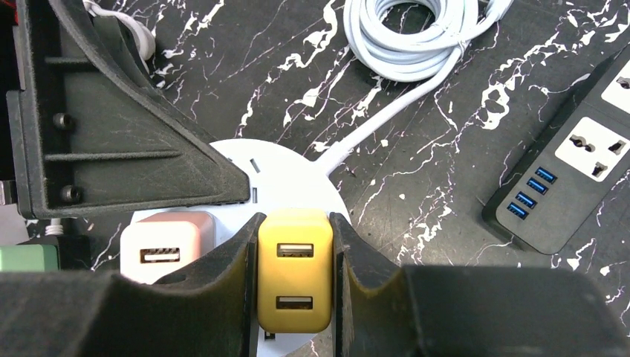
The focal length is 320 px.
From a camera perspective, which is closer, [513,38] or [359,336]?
[359,336]

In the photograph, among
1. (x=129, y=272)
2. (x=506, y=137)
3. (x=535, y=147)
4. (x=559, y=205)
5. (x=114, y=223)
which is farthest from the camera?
(x=114, y=223)

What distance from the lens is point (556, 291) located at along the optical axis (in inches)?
1.30

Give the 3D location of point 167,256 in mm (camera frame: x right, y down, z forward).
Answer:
(-51, 26, 110)

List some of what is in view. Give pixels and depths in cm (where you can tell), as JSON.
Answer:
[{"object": "black power strip", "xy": [572, 179], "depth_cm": 21.8}, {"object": "round socket", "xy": [297, 179], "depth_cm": 15.8}, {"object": "coiled white cable", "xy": [405, 33]}]

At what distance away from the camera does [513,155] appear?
26.3 cm

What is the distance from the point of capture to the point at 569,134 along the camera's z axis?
0.729 feet

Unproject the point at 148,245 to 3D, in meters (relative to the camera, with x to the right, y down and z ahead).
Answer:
(-0.057, 0.022, 0.109)

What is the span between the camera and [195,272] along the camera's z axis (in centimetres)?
7.8

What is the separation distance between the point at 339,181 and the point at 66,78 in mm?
197

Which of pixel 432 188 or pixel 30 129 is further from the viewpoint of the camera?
pixel 432 188

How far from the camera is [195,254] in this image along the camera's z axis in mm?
113

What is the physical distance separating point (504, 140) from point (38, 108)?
300mm

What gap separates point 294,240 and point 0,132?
0.12m

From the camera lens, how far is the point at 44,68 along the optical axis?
4.82 inches

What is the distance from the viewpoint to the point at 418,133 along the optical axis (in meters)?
0.28

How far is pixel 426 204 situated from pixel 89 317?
0.845 feet

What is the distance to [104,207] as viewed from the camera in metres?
0.13
